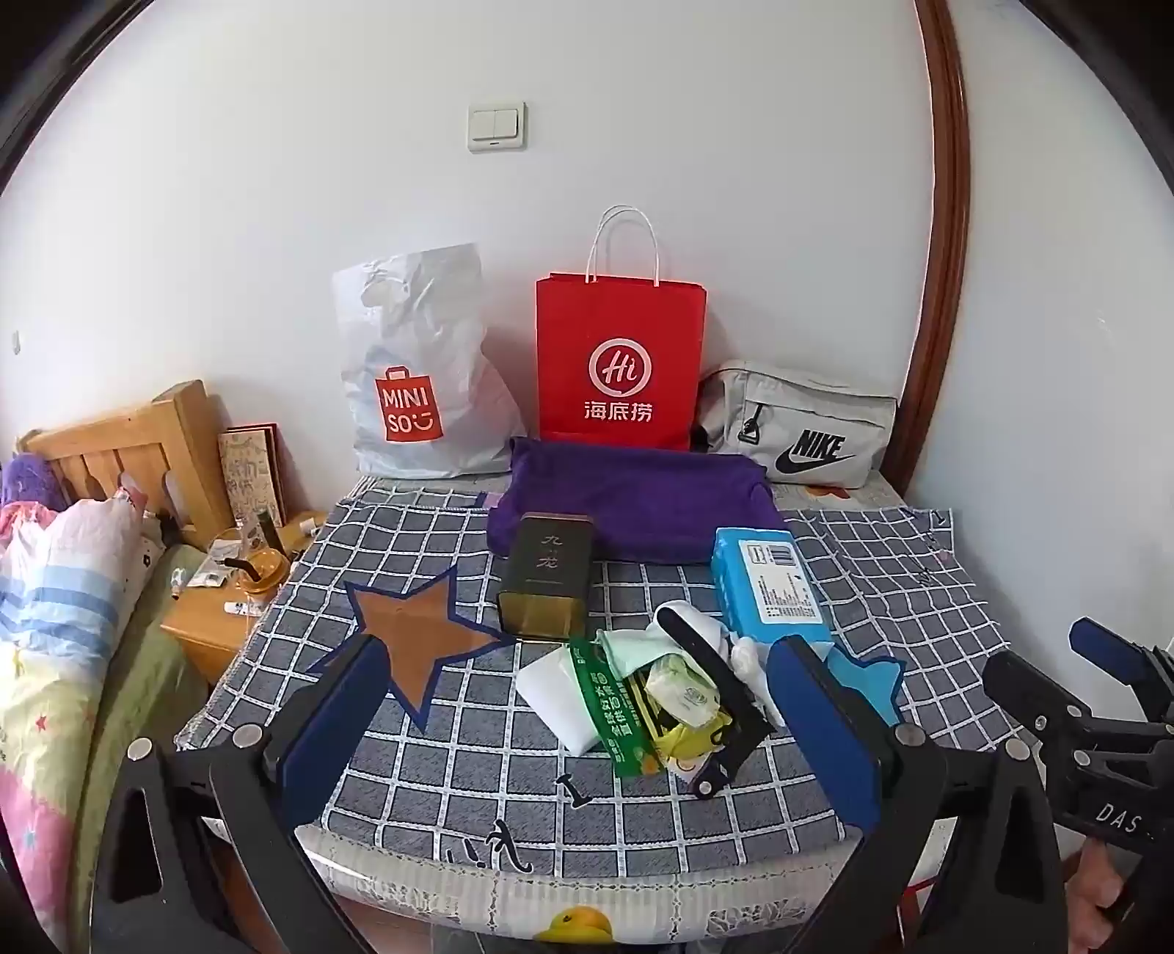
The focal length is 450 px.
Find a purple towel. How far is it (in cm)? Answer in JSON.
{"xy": [654, 505], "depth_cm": 59.5}
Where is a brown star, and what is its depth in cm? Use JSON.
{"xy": [422, 630], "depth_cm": 40.9}
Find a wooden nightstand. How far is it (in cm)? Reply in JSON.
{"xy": [210, 634], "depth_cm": 55.0}
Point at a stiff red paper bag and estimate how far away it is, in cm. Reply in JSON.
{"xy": [617, 343], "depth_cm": 57.6}
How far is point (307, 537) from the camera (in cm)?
77.7
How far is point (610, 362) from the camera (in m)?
0.593
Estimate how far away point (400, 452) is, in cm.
59.0
